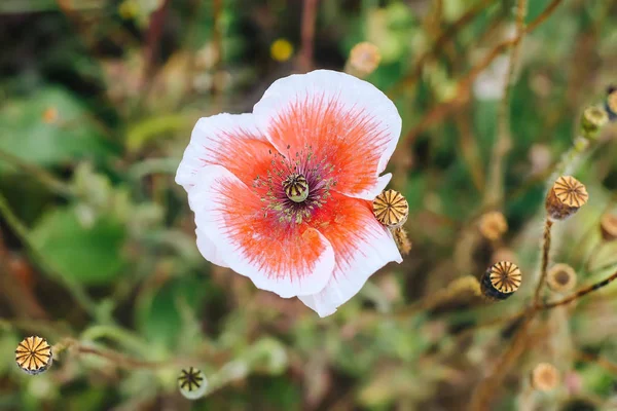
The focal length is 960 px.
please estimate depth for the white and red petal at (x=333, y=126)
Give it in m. Roughly 0.276m.
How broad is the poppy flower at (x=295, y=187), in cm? Close to 6.4cm.
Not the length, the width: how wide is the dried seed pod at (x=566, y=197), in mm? About 12mm, judging by the image.
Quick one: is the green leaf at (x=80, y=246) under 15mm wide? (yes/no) no
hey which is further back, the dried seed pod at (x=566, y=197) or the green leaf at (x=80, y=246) I'd go with the green leaf.
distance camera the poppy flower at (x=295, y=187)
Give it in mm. About 272mm.
